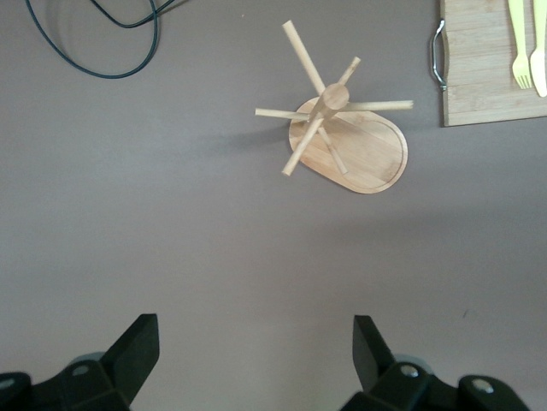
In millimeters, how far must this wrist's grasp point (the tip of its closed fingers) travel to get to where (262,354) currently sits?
548

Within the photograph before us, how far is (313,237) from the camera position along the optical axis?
62.4 centimetres

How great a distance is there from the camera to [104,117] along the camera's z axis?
59.9 centimetres

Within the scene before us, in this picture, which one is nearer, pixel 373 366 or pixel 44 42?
pixel 373 366

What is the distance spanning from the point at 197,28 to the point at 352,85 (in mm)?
288

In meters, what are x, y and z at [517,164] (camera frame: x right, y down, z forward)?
(0.439, -0.080, 0.597)

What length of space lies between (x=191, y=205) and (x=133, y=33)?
31.8 centimetres

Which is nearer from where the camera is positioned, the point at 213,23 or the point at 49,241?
the point at 213,23

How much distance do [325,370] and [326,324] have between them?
10.0 centimetres

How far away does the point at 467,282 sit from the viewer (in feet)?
2.07

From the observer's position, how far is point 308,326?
651 millimetres

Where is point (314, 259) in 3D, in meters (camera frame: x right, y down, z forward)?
(0.074, 0.095, 0.630)

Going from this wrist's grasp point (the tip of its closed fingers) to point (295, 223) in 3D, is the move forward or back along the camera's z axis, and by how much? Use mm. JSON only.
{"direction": "forward", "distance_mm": 456}

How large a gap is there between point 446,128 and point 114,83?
0.60 meters

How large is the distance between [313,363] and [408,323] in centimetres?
20.4

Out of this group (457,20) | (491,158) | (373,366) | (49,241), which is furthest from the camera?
(49,241)

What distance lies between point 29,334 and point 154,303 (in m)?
0.27

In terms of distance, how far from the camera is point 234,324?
0.65 meters

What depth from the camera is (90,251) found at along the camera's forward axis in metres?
0.64

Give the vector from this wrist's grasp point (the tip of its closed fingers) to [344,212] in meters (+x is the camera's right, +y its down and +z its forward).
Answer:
(0.138, -0.055, 0.452)

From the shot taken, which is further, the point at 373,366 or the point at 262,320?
the point at 262,320

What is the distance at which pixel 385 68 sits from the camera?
0.58m

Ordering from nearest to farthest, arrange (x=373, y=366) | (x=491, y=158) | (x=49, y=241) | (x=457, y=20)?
1. (x=373, y=366)
2. (x=457, y=20)
3. (x=491, y=158)
4. (x=49, y=241)

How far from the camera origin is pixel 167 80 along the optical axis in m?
0.59

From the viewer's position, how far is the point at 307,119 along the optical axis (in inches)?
18.31

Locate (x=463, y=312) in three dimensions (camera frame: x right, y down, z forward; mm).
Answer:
(365, 200, 640)

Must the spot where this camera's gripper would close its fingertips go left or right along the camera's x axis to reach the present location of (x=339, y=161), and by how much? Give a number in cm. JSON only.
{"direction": "right", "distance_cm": 9.9}
